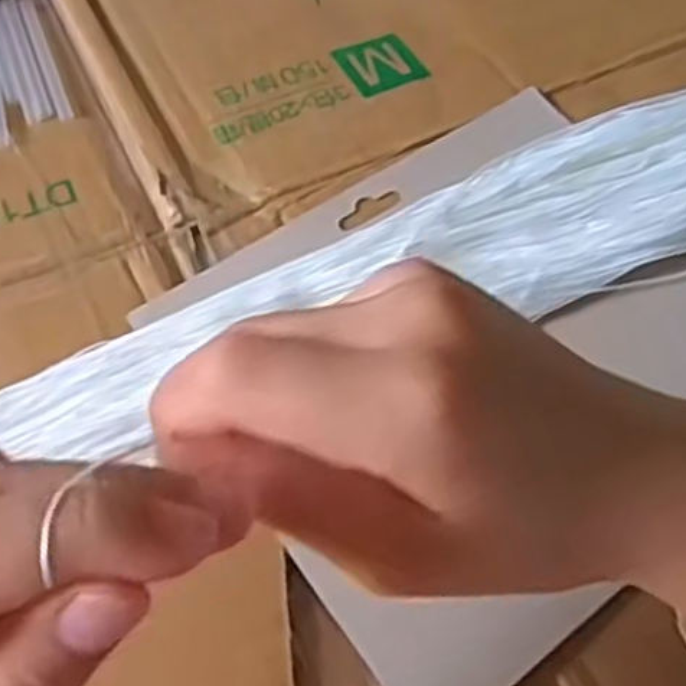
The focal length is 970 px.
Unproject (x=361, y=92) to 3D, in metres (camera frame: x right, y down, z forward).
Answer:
(0.008, -0.106, 0.401)

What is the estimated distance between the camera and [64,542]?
0.13 m

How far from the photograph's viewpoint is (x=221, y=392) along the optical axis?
0.16 m

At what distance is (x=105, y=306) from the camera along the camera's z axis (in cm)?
34.1

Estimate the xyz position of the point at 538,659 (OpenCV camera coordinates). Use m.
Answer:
(0.055, 0.086, 0.291)

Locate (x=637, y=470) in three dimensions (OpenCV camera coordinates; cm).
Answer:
(5.6, 2.3, 19.1)

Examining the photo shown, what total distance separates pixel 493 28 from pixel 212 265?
0.17 meters

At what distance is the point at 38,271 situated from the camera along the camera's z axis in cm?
34.9

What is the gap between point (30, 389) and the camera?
0.30 metres

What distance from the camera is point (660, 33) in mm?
421

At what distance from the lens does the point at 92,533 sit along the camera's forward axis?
134mm

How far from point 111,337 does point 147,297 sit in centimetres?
2.3

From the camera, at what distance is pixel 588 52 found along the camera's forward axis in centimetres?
41.3

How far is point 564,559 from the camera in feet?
0.62
